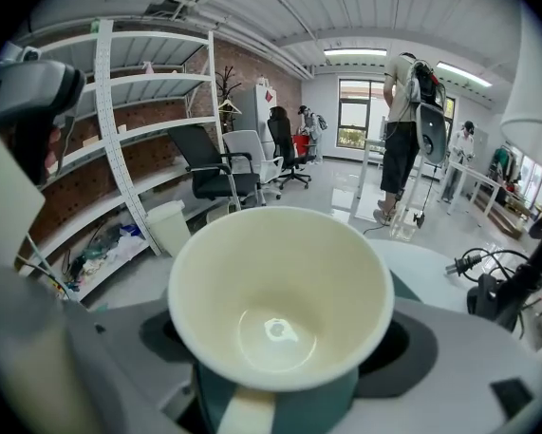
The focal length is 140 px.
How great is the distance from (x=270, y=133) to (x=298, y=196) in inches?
44.50

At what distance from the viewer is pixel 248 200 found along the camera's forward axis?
1.738 m

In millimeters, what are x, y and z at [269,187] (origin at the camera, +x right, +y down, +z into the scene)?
(-29, -442, 2117)

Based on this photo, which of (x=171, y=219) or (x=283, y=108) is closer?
(x=171, y=219)

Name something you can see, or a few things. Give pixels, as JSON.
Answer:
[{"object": "cup", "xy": [282, 304]}]

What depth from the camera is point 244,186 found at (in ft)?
3.720

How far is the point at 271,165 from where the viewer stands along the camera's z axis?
5.118 feet

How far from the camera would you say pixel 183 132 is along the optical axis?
97.7 centimetres

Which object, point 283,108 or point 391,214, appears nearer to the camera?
point 391,214

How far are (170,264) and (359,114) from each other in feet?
17.657

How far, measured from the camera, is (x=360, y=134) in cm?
357.1

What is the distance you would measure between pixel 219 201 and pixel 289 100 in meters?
3.547

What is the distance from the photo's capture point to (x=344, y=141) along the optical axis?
155.18 inches

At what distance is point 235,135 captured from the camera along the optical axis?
4.233ft

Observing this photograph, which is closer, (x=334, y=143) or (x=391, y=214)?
(x=391, y=214)

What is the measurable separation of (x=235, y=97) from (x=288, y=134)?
1064mm

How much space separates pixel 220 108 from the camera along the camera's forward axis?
1.479 meters

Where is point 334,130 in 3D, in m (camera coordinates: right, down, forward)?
(1.929, -2.677, 3.799)
